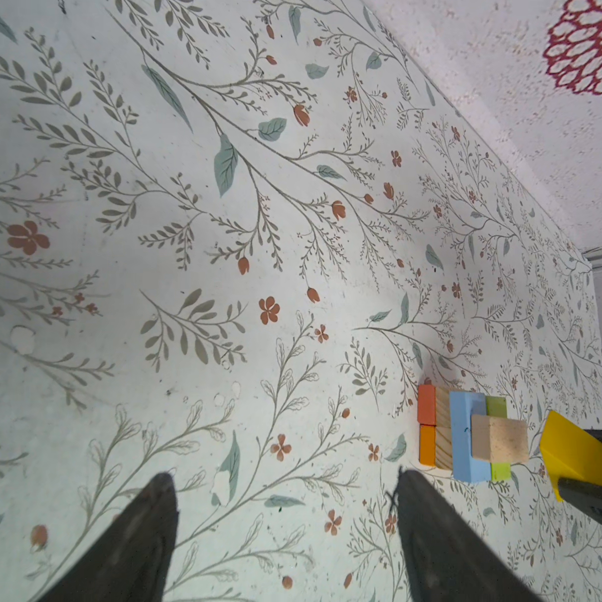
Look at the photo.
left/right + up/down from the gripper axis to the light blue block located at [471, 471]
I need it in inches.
5.3 in to the right; 5.1 in down.

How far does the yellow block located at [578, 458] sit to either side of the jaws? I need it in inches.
7.0 in to the right.

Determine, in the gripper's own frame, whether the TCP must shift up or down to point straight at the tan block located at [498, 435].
Down.

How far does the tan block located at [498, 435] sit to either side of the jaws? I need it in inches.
6.0 in to the right.

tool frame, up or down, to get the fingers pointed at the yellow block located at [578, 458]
Down.

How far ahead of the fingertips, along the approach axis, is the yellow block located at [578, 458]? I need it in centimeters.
About 7.9 cm.

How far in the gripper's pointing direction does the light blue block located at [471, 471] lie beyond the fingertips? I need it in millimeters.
About 104 mm.

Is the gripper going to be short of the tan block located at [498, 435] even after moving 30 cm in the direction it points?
No.

